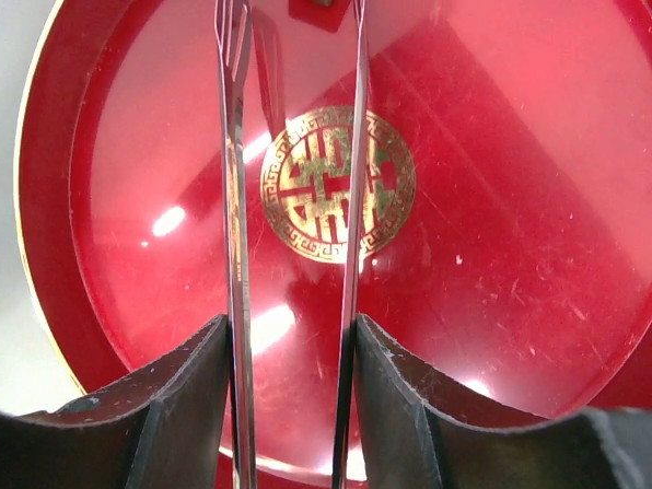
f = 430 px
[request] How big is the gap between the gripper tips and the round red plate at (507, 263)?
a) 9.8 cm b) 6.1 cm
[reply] a)
